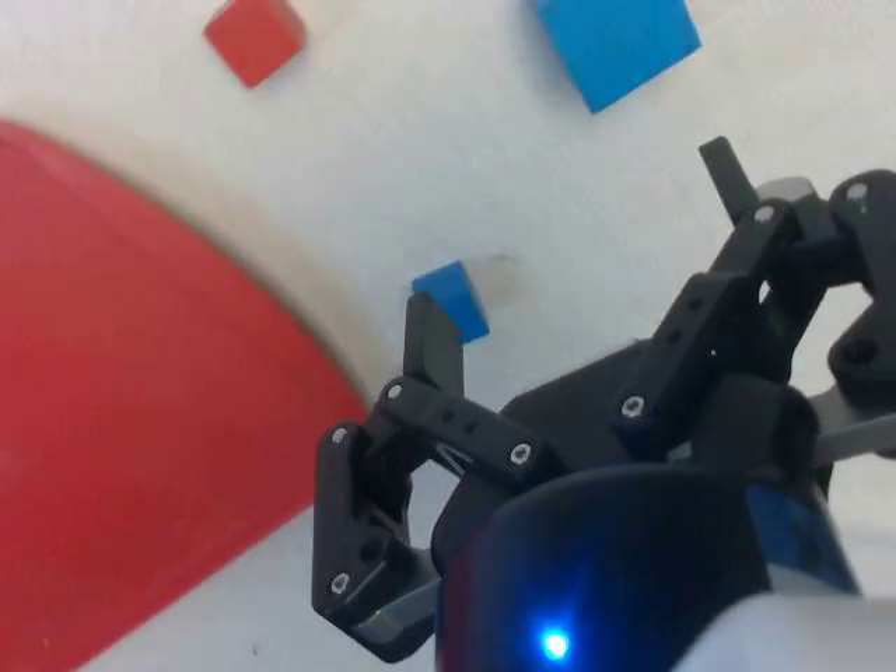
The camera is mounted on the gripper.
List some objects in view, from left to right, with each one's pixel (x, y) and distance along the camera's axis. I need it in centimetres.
large red round object: [163, 413], 47.3 cm
red cube: [255, 38], 33.8 cm
small blue cube: [451, 286], 41.7 cm
small blue cube: [609, 48], 33.0 cm

